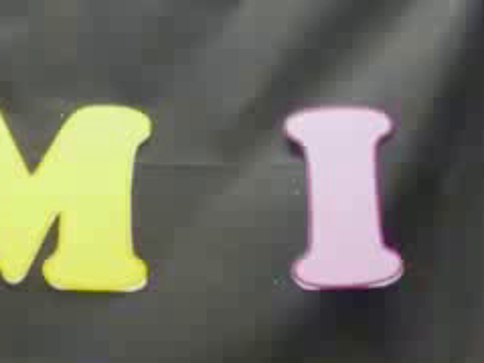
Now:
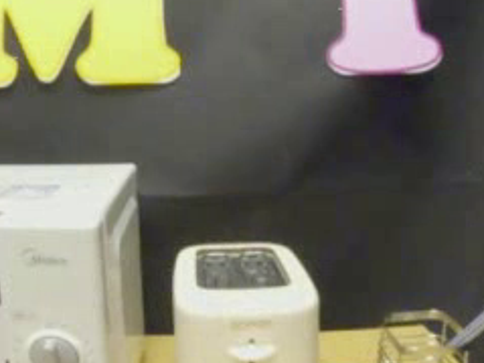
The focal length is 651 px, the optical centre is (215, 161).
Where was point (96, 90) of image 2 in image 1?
[62, 293]
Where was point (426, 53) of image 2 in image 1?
[388, 268]
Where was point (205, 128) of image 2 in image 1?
[170, 336]
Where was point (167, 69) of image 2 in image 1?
[133, 278]
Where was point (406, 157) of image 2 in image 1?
[365, 362]
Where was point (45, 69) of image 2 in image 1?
[11, 270]
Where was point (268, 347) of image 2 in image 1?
out of view
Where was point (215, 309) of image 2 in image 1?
out of view
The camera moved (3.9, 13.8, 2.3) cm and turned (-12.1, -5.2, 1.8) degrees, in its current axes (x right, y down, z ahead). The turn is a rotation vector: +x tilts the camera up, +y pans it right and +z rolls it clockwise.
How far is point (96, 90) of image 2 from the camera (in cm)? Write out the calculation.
Same point in image 1: (62, 293)
Lens distortion: too large to triangulate
Depth by eye ≈ 93.3 cm
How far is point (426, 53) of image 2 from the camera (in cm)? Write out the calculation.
Same point in image 1: (388, 268)
Lens distortion: too large to triangulate
Depth by eye ≈ 90.7 cm
